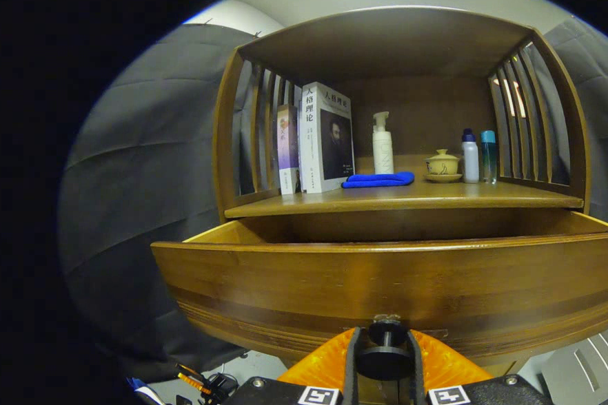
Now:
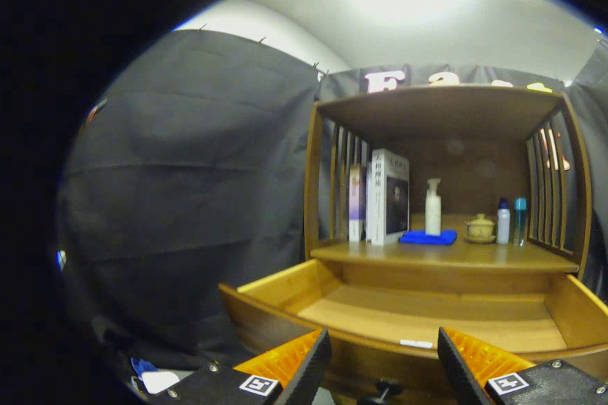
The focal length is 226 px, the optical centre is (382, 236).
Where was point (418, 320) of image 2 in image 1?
hidden
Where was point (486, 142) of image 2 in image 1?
[440, 78]
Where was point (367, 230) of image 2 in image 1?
[302, 178]
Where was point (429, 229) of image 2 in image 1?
[379, 169]
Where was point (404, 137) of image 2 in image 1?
[345, 78]
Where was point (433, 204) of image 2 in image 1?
[382, 141]
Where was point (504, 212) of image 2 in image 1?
[471, 145]
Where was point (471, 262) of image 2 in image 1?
[438, 196]
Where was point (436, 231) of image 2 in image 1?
[387, 170]
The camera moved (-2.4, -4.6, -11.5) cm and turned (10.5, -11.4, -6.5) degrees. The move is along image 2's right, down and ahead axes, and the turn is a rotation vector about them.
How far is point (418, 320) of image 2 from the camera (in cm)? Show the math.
Same point in image 1: hidden, so can't triangulate
Depth ≈ 36.6 cm
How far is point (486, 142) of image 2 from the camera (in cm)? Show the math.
Same point in image 1: (440, 78)
Lens distortion: too large to triangulate
Depth ≈ 62.2 cm
